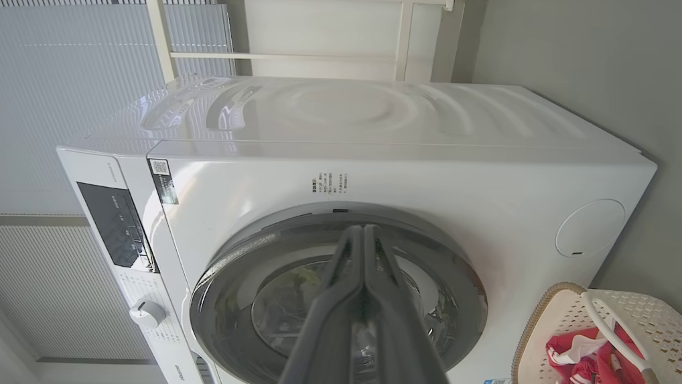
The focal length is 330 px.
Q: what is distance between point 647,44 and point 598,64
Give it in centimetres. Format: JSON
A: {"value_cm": 9.1}
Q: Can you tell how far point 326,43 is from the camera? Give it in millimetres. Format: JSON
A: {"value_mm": 1029}
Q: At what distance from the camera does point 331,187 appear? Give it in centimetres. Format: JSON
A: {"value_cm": 40.9}
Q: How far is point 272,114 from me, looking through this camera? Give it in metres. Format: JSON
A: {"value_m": 0.516}
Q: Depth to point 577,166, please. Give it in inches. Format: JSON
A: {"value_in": 15.6}
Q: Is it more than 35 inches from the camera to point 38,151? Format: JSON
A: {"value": true}
